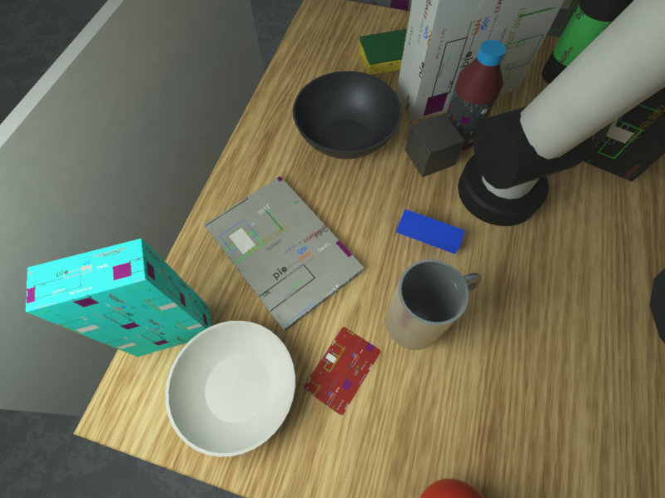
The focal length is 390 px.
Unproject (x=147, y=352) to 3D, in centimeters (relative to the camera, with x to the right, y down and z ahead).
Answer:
(-21.6, 12.1, 46.1)

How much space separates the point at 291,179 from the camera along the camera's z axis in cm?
57.5

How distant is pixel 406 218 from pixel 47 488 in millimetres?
1157

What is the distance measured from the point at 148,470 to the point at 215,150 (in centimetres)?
83.4

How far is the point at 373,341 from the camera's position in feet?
1.545

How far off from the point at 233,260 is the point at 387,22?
1.746 ft

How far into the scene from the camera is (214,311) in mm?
490

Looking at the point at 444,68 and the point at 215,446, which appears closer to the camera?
the point at 215,446

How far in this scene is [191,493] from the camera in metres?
0.995

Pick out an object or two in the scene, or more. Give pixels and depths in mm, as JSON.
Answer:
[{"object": "sponge", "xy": [383, 51], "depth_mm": 650}, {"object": "book", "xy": [284, 252], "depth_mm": 510}, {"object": "bowl", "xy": [230, 388], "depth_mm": 446}, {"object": "mug", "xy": [429, 301], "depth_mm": 482}]

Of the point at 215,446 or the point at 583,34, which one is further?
the point at 583,34

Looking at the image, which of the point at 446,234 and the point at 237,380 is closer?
the point at 237,380

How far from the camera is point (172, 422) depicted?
0.401 m

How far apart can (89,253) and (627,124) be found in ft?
2.045

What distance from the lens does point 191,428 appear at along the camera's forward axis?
1.346 ft

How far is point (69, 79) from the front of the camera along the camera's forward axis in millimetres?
465

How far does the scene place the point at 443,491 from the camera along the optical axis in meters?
0.358

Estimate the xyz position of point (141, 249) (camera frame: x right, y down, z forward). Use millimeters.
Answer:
(-156, 0, 320)
